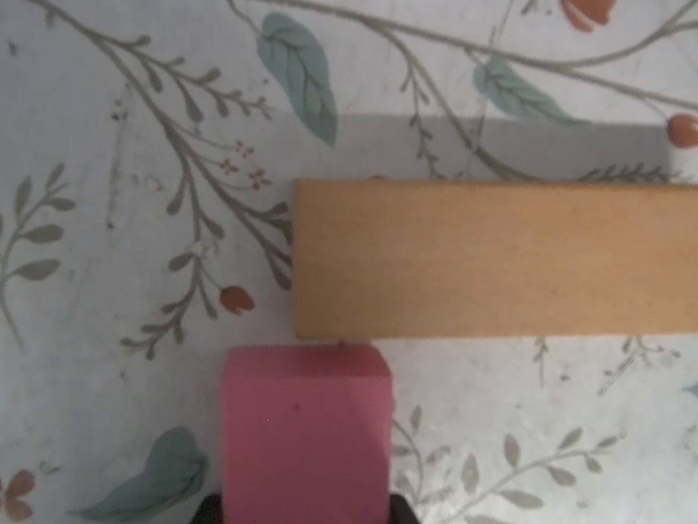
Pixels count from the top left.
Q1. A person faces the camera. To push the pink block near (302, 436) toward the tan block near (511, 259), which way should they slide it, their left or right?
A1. left

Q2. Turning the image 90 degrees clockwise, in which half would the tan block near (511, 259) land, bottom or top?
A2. bottom

